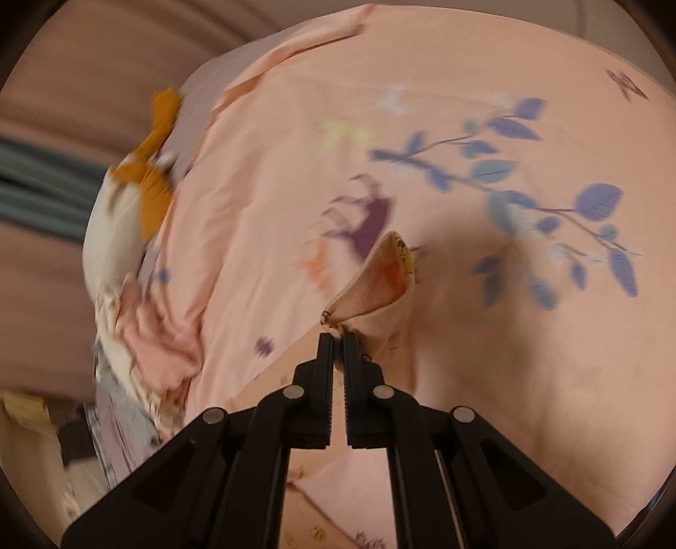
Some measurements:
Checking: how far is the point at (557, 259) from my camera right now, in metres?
~0.157 metres
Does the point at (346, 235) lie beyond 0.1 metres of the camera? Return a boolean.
True
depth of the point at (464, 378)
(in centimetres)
~18.7 centimetres
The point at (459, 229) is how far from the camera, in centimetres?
~21.1 centimetres
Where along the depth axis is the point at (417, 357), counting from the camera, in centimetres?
~21.4 centimetres
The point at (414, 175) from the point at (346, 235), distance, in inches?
~3.8 inches
